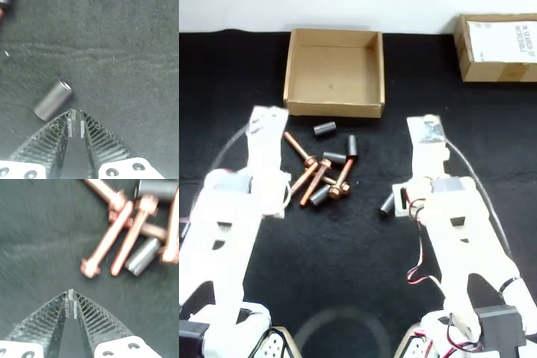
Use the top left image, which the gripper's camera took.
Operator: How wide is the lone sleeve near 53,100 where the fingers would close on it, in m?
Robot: I'd estimate 0.016 metres.
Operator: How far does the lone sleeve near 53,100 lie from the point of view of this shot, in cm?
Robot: Looks like 14.7 centimetres.
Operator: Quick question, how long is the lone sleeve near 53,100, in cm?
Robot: About 4.0 centimetres.
